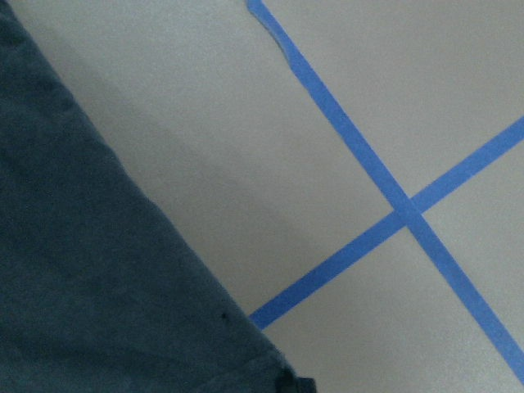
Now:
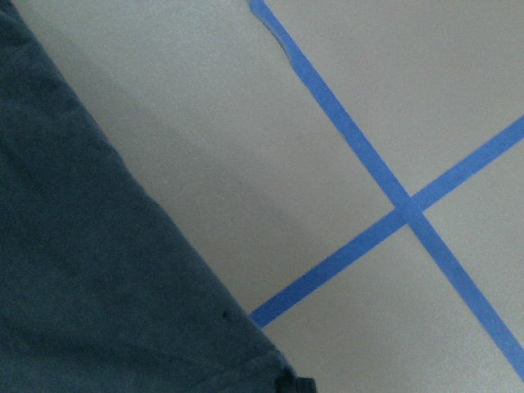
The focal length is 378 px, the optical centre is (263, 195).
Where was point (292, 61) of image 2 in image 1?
[290, 61]
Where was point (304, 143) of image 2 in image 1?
[302, 144]
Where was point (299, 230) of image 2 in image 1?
[297, 232]
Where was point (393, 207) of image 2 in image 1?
[392, 209]
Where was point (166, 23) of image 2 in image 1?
[162, 22]
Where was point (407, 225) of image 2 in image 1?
[406, 227]
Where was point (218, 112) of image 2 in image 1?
[214, 113]
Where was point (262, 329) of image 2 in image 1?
[262, 330]
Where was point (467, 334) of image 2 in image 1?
[467, 338]
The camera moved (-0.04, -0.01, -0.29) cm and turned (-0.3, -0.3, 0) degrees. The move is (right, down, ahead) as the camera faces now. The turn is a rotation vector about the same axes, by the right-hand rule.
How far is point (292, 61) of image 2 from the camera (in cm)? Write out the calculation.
Same point in image 1: (290, 61)
Lens distortion: small
Corrected for the turn = (290, 61) rotated by (0.3, 0.3, 0) degrees = (292, 59)
Parallax in y = 59 - 61 = -2 px, too small to triangulate
Depth by eye ~ 21.3 cm
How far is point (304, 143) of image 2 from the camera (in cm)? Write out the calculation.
Same point in image 1: (302, 144)
Lens distortion: small
Corrected for the turn = (302, 144) rotated by (0.3, 0.3, 0) degrees = (304, 142)
Parallax in y = 142 - 143 = -1 px, too small to triangulate
Depth by eye ~ 20.9 cm
